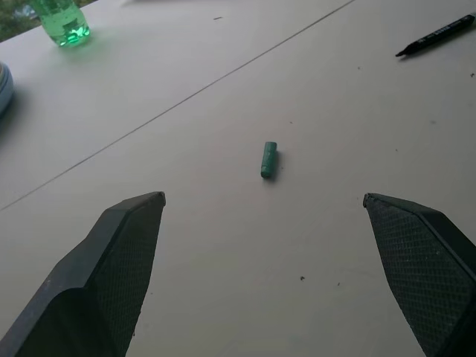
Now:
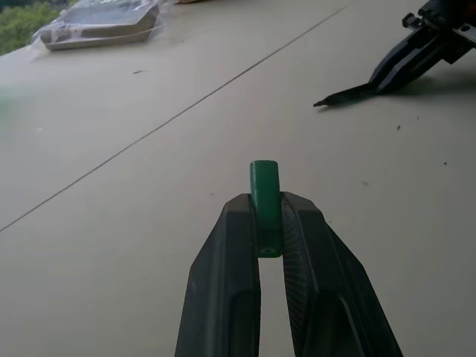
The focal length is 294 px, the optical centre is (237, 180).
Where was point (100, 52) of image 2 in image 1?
[183, 0]
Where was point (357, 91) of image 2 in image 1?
[437, 40]
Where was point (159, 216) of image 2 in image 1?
[251, 136]
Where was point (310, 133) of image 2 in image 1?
[387, 77]
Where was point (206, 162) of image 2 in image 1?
[290, 96]
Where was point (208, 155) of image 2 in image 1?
[291, 91]
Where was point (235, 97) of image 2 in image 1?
[315, 43]
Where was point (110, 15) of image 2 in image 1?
out of view
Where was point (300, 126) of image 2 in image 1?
[378, 70]
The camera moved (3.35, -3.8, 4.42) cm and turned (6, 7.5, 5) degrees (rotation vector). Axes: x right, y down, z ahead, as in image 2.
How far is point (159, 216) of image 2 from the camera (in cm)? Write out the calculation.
Match in image 1: (251, 136)
Lens distortion: small
With the camera's turn undone = (251, 136) rotated by (-6, -7.5, -5) degrees = (210, 168)
Shift in x = 210 - 159 = 51 px
Pixels from centre = 210 - 237 = -27 px
Depth = (focal length · move right - pixels from centre · move ahead) / shift = (294 · 3.35 - (-27) · 4.42) / 51 = (984.9 - (-119.34)) / 51 = 1104.24 / 51 = 21.7 cm
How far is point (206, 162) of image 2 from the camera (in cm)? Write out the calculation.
Match in image 1: (290, 96)
Lens distortion: small
With the camera's turn undone = (290, 96) rotated by (-6, -7.5, -5) degrees = (244, 127)
Shift in x = 244 - 206 = 38 px
Pixels from centre = 244 - 237 = 7 px
Depth = (focal length · move right - pixels from centre · move ahead) / shift = (294 · 3.35 - 7 · 4.42) / 38 = (984.9 - 30.94) / 38 = 953.96 / 38 = 25.1 cm
